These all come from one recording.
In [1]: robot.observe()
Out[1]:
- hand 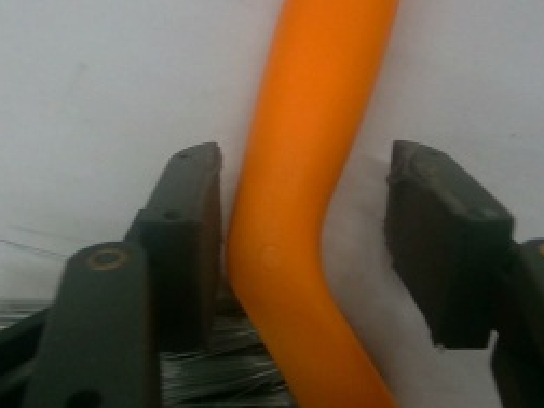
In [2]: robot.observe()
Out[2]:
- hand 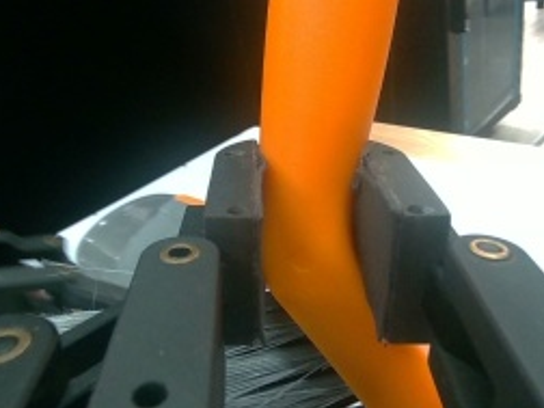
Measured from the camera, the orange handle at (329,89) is 9 cm away.
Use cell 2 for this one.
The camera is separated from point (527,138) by 180 cm.
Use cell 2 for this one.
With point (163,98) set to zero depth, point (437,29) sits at 24 cm.
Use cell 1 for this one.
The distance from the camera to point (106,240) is 11 cm.
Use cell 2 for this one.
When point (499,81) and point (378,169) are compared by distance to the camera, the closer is point (378,169).
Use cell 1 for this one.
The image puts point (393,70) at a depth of 11 cm.
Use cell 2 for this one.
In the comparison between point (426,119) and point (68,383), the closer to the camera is point (68,383).
